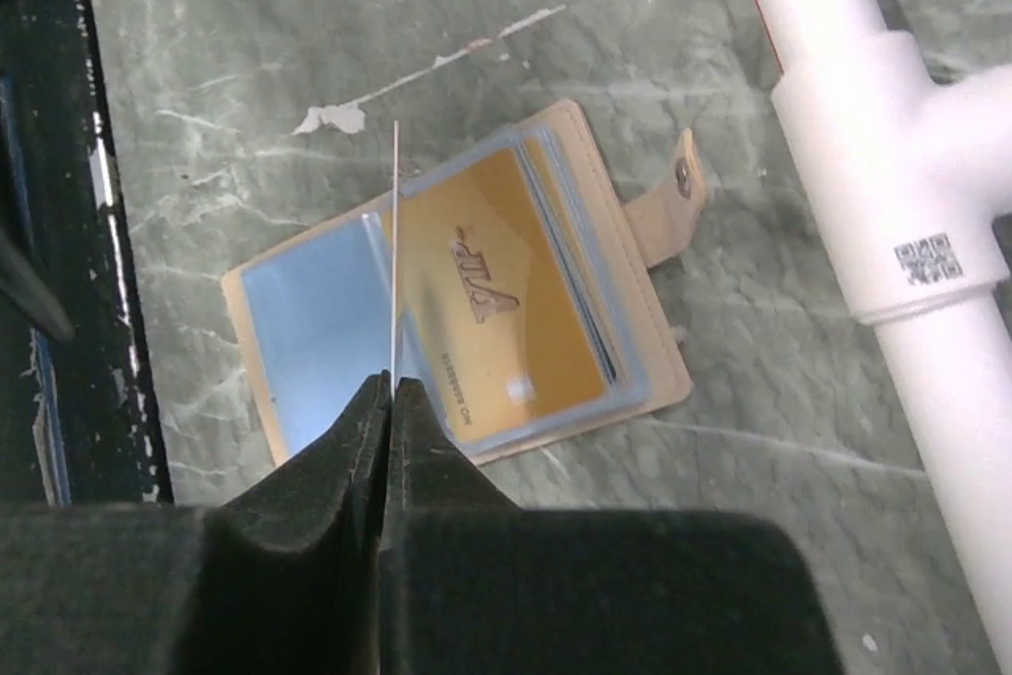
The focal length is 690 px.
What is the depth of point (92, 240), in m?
0.334
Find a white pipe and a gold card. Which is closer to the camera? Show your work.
White pipe: at (927, 157), depth ≈ 15.8 cm
Gold card: at (483, 292), depth ≈ 22.7 cm
Compare the depths: 15.8 < 22.7
Closer to the camera: white pipe
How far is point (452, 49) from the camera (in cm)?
25.0
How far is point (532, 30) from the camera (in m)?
0.236
